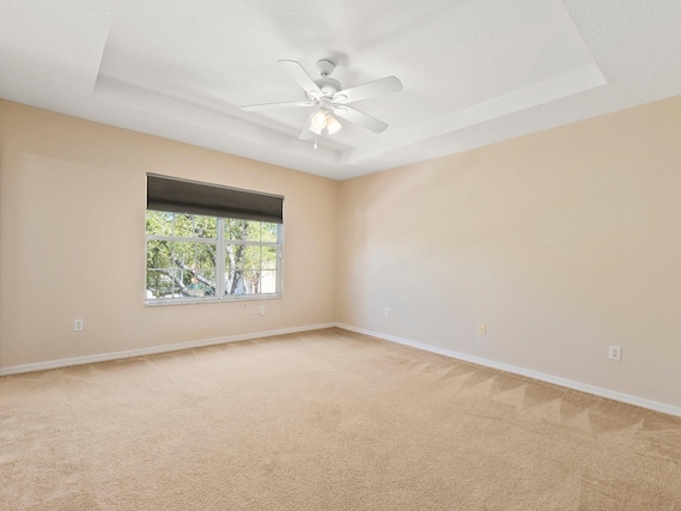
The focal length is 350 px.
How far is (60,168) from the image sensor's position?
3.25 m

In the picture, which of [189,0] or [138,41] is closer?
[189,0]

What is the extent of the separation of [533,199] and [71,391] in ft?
14.7

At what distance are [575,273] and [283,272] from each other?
11.3ft

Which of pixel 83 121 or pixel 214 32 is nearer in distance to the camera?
pixel 214 32

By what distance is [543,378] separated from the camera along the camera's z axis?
350cm

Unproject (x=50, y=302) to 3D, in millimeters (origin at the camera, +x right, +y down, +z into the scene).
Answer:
(-2740, 441, 3212)

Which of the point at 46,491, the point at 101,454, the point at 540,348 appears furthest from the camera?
the point at 540,348

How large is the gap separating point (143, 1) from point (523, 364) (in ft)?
14.1

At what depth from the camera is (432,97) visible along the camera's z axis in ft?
10.7

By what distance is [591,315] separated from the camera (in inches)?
128

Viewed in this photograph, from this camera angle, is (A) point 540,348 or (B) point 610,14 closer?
(B) point 610,14

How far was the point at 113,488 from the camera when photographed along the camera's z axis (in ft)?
5.36

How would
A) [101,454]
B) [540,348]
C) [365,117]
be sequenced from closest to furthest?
[101,454] → [365,117] → [540,348]

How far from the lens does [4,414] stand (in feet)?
7.49

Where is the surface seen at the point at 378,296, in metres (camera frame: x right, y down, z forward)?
(0.54, 0.58, 5.12)

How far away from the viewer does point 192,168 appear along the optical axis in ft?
13.5

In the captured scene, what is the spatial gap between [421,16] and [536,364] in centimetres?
322

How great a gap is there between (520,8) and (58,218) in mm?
4058

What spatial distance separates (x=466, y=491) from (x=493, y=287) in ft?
8.30

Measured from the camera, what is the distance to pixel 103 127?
3.49 metres

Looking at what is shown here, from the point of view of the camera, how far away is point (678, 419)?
9.00 feet

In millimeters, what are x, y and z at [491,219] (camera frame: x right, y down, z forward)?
(1645, -394, 3976)
